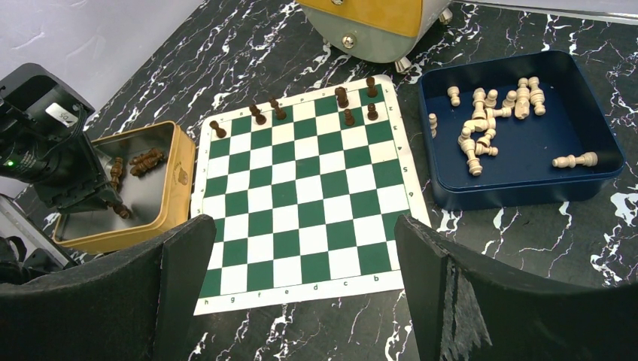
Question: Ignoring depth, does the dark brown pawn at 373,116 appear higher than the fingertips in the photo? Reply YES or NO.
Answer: YES

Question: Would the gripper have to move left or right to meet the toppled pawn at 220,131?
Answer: left

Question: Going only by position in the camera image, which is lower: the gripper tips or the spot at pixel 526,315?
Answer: the spot at pixel 526,315

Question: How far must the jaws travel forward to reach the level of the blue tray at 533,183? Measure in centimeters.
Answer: 13.4

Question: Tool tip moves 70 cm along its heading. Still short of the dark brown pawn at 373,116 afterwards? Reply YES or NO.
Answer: NO

